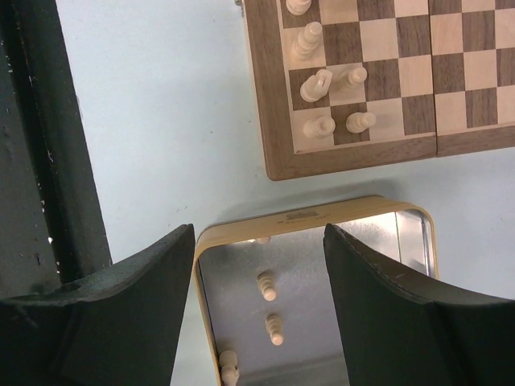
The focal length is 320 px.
[request] which way should the gripper go, right or left, to give the pale pawn near column 360, row 121 more room?
[reply] Left.
[request] In screen terms, is the pale pawn near column 360, row 121 up or down from the board near column 437, row 58?
[reply] Down.
[request] Which way should someone move the board near column 437, row 58 so it appears centred left-to-right in the photo, with the camera unchanged?
[reply] Left.
[request] Can you tell me whether moving the gripper 30 cm forward would bring its fingertips beyond the board near column 437, row 58? Write 1 for yes and 0 for no.
[reply] 1
